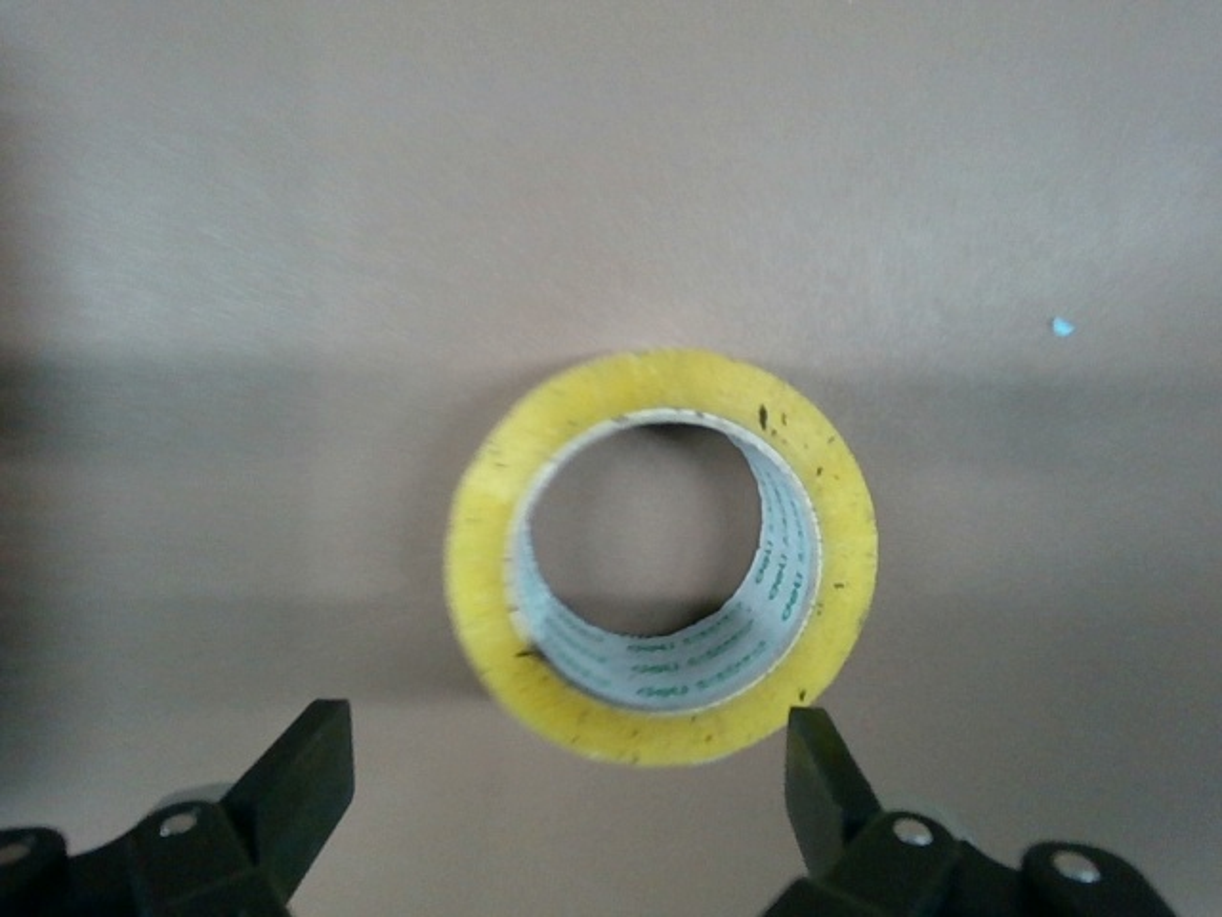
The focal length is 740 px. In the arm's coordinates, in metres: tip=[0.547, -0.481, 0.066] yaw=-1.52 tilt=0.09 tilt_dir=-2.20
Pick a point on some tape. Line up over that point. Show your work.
Tape: pixel (690, 696)
Going straight down, the gripper lands at: (569, 695)
Offset right in the picture ≈ 0.033 m
Offset up in the picture ≈ -0.006 m
Picture right, in the arm's axes = (cos(yaw), sin(yaw)) = (cos(-1.52), sin(-1.52)) = (0.051, -0.999)
Picture up, in the arm's axes = (-sin(yaw), cos(yaw)) = (0.999, 0.051)
Move = offset right × picture right + offset up × picture up = 0.033 × (0.051, -0.999) + (-0.006) × (0.999, 0.051) = (-0.004, -0.033) m
New position = tip + move = (0.547, -0.481) + (-0.004, -0.033) = (0.543, -0.514) m
Length of the move = √((-0.004)² + (-0.033)²) = 0.033 m
Lined up already (within 0.02 m)? 0.033 ≥ 0.02, so no
